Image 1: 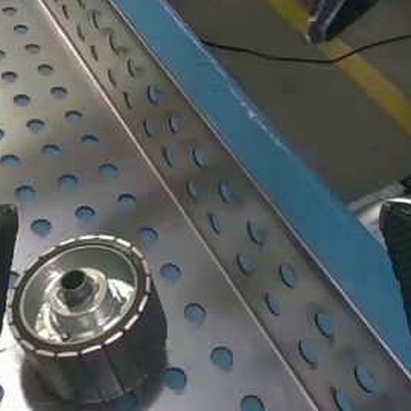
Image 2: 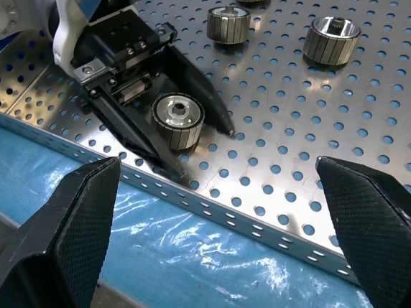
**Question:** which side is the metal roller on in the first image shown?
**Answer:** Left.

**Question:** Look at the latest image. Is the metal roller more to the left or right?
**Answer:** Right.

